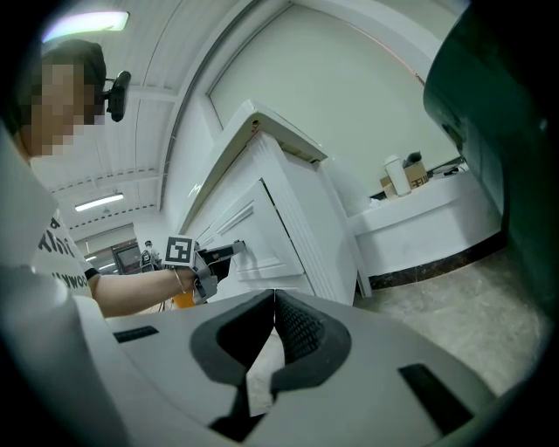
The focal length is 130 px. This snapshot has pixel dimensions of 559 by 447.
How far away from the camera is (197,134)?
1.247 meters

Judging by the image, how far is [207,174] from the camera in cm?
33.1

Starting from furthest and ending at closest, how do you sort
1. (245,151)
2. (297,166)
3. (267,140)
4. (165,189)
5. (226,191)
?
(165,189) → (297,166) → (226,191) → (245,151) → (267,140)

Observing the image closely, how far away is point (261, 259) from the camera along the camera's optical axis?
0.349 meters

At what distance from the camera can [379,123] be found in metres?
0.523

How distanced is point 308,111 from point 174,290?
3.678 feet

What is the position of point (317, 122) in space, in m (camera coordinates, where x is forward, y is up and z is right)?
(0.717, 0.668, 0.268)

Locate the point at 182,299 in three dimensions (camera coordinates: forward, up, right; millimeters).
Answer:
(965, -690, -864)

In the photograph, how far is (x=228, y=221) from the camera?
1.275 feet

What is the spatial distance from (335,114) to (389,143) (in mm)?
362

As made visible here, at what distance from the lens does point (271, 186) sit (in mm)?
271

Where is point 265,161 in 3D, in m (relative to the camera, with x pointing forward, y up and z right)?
(0.261, 0.132, -0.022)

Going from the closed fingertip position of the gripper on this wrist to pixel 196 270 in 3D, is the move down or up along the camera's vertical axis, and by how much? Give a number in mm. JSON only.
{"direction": "down", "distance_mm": 42}

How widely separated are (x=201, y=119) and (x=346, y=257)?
187.0 cm

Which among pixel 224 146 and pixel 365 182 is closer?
pixel 224 146

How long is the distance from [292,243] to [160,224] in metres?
4.619

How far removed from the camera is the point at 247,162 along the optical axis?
29.1 cm

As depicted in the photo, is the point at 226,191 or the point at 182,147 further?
the point at 182,147

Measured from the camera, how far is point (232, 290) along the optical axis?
0.520 meters

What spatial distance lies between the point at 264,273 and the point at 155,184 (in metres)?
3.861

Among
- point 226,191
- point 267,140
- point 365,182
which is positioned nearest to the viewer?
point 267,140

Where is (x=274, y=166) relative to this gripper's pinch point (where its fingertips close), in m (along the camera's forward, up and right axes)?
(0.148, 0.171, 0.004)

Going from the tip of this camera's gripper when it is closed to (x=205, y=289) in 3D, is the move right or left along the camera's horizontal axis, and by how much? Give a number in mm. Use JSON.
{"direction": "left", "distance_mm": 148}

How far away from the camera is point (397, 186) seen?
1.561ft

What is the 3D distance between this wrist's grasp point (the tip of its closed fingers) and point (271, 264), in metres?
0.225

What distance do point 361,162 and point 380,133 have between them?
0.211 meters

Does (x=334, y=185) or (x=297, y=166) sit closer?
(x=297, y=166)
